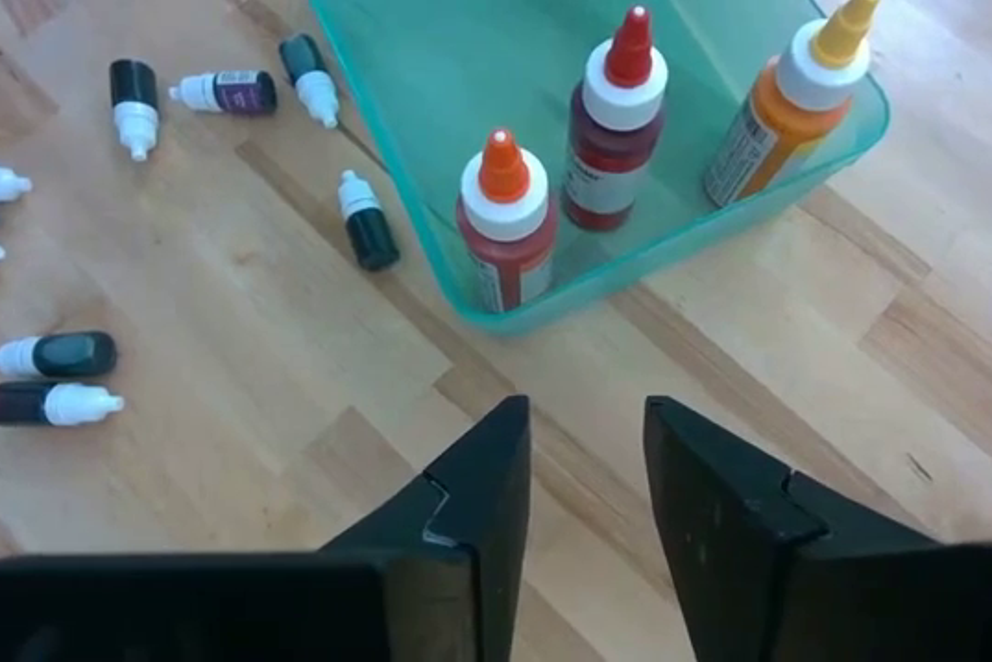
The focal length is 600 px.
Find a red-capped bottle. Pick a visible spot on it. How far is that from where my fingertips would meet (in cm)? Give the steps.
Where the fingertips would meet: at (600, 429), depth ~ 10.9 cm
Red-capped bottle: at (616, 104), depth ~ 19.5 cm
Forward = object depth - fingertip depth = 19.5 - 10.9 = 8.6 cm
Right of the fingertips ~ 1.3 cm
Down from the fingertips ~ -9.1 cm
Straight-line distance = sqrt(forward**2 + right**2 + down**2) = sqrt(8.6**2 + 1.3**2 + (-9.1)**2) = 12.6 cm
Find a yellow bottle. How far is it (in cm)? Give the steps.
Position in the image: (797, 104)
Edges: (763, 70), (830, 130)
Size in pixels = sqrt((830 - 763)**2 + (130 - 70)**2) = 90 px
Actual size ~ 3.3 cm
Distance = focal length * actual size / size in pixels = 600 * 3.3 / 90 = 22.0 cm
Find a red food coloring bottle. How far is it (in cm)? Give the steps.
Position in the image: (505, 209)
Edges: (460, 232), (554, 206)
Size in pixels = sqrt((554 - 460)**2 + (232 - 206)**2) = 98 px
Actual size ~ 3.2 cm
Distance = focal length * actual size / size in pixels = 600 * 3.2 / 98 = 19.6 cm
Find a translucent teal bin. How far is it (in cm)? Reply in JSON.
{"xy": [460, 61], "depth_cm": 30.8}
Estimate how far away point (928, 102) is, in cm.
30.5
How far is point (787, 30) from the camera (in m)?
0.312
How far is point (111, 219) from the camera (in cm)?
28.4
